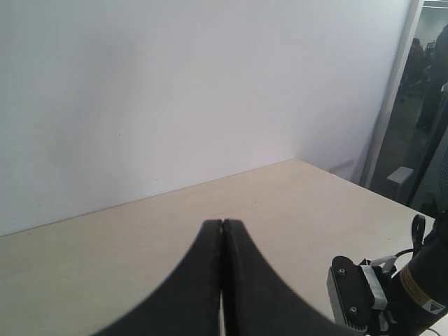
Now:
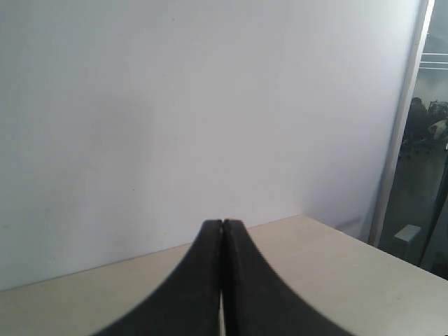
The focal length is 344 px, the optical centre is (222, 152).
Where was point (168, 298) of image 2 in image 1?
on the gripper
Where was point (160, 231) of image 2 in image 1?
[150, 177]
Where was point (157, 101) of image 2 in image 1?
[139, 36]
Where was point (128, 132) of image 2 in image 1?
[109, 71]
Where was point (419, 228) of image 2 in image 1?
[412, 170]
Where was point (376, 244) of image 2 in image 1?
[367, 185]
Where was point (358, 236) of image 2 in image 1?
[351, 178]
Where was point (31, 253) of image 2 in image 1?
[14, 201]
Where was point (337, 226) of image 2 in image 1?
[330, 169]
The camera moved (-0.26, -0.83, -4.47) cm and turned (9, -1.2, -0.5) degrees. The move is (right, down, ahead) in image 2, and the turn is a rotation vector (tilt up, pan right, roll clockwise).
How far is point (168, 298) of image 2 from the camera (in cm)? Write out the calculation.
Match in image 1: it moves with the camera, so can't triangulate
Estimated depth ≈ 7.0 cm
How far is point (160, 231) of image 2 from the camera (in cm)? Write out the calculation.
Match in image 1: (150, 177)
Lens distortion: small
Corrected for the turn = (150, 177) rotated by (-9, 1.2, 0.5) degrees = (155, 232)
Parallax in x = 155 - 160 = -5 px, too small to triangulate
Estimated depth ≈ 82.3 cm
